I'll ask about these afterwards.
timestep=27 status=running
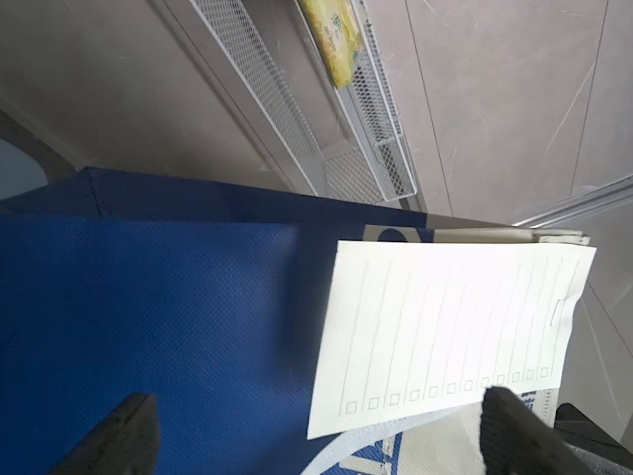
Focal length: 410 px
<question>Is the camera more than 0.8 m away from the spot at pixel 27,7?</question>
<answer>Nope</answer>
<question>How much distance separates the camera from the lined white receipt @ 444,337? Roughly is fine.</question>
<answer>About 0.18 m</answer>
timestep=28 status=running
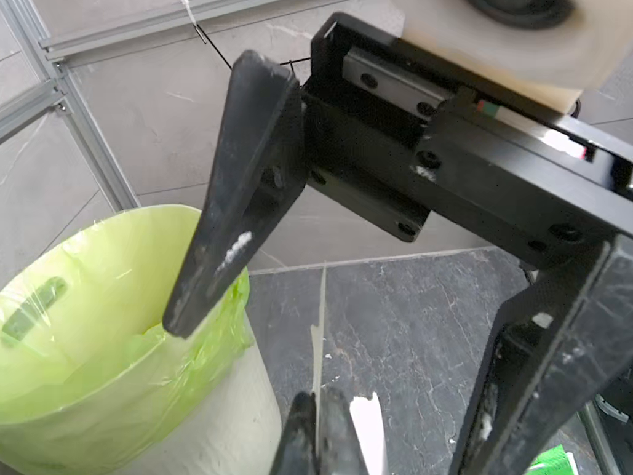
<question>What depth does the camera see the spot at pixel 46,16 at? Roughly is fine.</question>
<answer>About 0.64 m</answer>
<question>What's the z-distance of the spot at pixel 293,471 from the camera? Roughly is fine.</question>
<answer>About 0.08 m</answer>
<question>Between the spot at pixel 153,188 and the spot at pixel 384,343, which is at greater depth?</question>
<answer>The spot at pixel 153,188</answer>
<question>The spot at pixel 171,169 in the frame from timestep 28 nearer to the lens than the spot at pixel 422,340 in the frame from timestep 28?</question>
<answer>Nope</answer>
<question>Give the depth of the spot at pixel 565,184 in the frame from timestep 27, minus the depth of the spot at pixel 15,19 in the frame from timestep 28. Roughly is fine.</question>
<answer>0.24 m</answer>
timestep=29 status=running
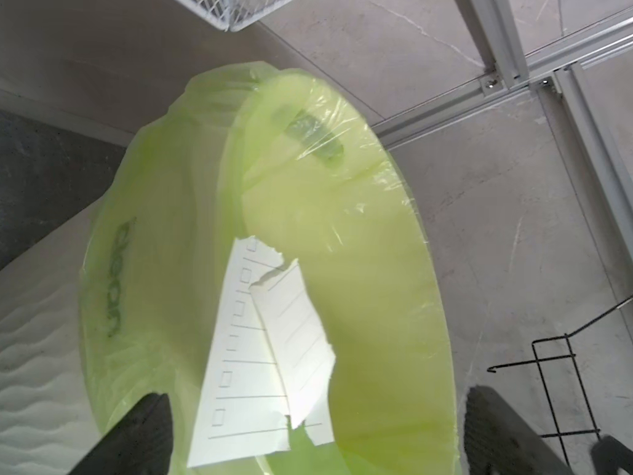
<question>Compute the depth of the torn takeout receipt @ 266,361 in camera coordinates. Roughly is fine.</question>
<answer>About 0.15 m</answer>
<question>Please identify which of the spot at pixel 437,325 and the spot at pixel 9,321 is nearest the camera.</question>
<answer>The spot at pixel 9,321</answer>
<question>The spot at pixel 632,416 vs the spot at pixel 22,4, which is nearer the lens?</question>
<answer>The spot at pixel 22,4</answer>
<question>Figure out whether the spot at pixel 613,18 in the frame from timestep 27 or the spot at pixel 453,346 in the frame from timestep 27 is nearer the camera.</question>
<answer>The spot at pixel 453,346 in the frame from timestep 27</answer>
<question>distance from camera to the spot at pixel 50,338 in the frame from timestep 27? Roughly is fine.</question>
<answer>About 0.16 m</answer>
